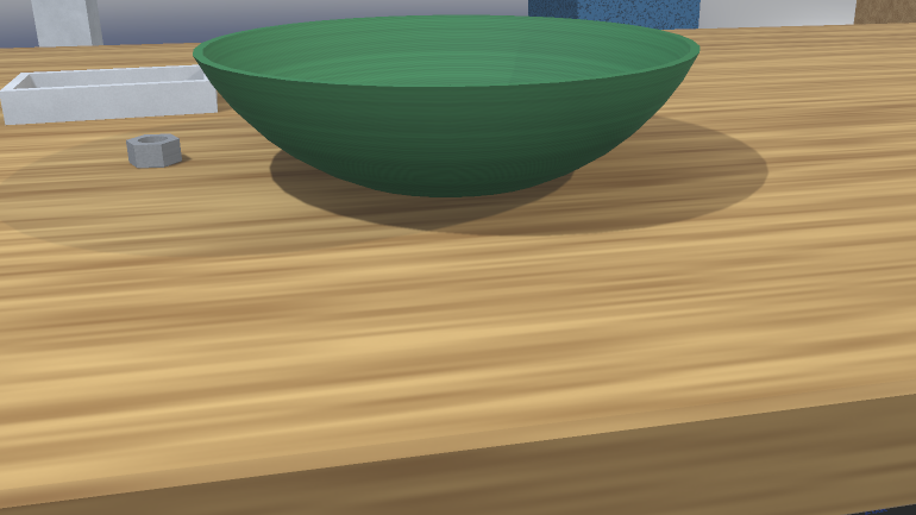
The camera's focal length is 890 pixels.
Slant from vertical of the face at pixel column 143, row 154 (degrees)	0
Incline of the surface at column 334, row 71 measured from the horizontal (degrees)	50
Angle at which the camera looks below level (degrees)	21
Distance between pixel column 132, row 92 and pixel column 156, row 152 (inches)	3.6
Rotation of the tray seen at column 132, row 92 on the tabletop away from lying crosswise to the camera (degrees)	15
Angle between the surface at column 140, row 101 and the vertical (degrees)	0
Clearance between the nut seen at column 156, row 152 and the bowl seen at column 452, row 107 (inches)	1.2
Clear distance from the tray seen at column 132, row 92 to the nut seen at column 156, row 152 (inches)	2.9
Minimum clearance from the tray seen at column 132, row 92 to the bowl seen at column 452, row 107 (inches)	2.6
